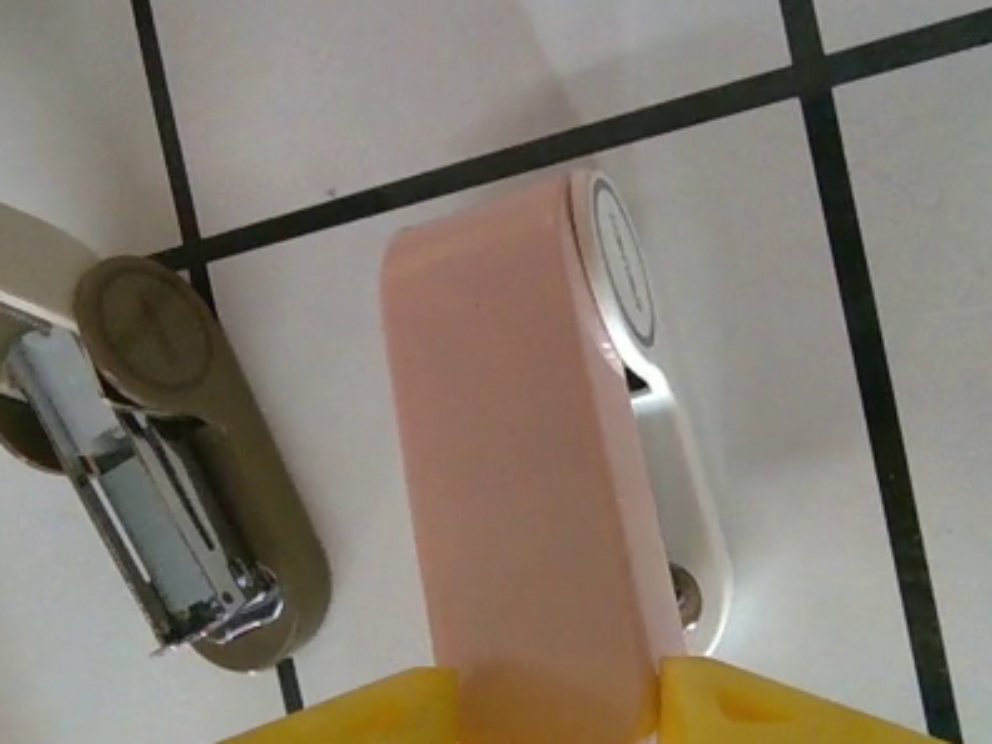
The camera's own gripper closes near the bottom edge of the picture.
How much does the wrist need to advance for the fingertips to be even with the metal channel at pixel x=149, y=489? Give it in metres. ~0.053 metres
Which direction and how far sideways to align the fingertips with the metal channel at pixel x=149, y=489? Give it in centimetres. left by 5.9 centimetres
